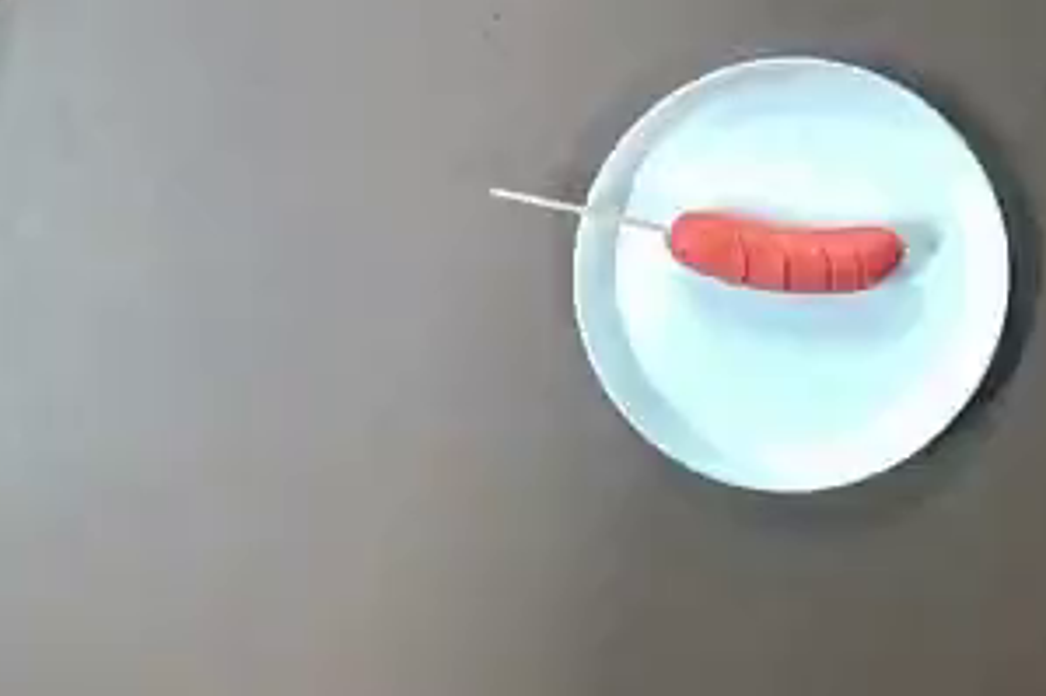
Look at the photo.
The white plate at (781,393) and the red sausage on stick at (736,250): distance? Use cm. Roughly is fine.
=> ~7 cm
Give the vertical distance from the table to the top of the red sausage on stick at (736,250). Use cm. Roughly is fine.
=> ~3 cm
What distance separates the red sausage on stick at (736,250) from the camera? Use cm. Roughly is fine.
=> ~56 cm
